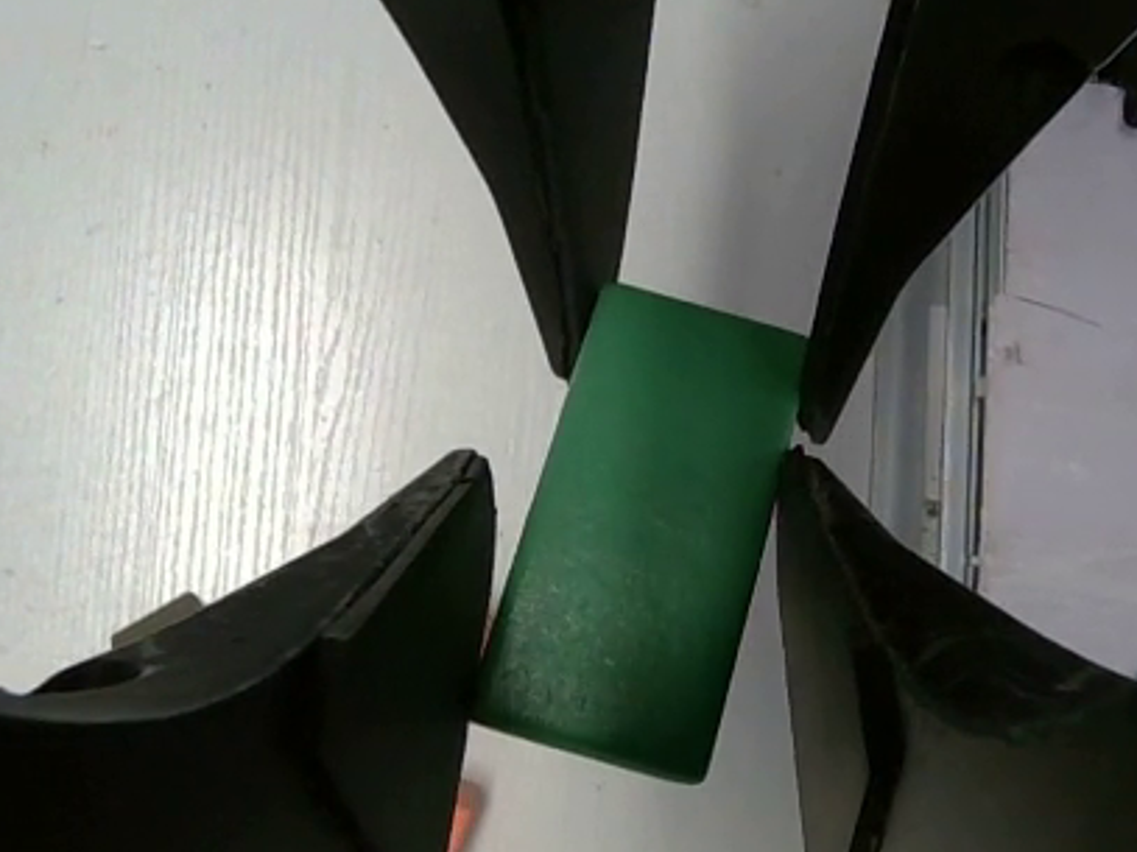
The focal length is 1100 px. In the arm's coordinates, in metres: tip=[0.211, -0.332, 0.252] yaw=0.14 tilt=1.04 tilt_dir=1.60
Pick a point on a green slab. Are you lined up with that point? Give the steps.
Green slab: at (638, 543)
Spot straight below the gripper: (632, 480)
Offset right in the image ≈ -0.001 m
Offset up in the image ≈ -0.008 m
Image right, in the arm's axes = (cos(yaw), sin(yaw)) = (cos(0.14), sin(0.14)) = (0.990, 0.140)
Image up, in the arm's axes = (-sin(yaw), cos(yaw)) = (-0.140, 0.990)
Move = offset right × image right + offset up × image up = -0.001 × (0.990, 0.140) + (-0.008) × (-0.140, 0.990) = (0.000, -0.008) m
Goal = tip + move = (0.211, -0.332) + (0.000, -0.008) = (0.211, -0.340) m
Length of the move = √(0.000² + (-0.008)²) = 0.008 m
Lined up (within 0.02 m)? 0.008 < 0.02, so yes
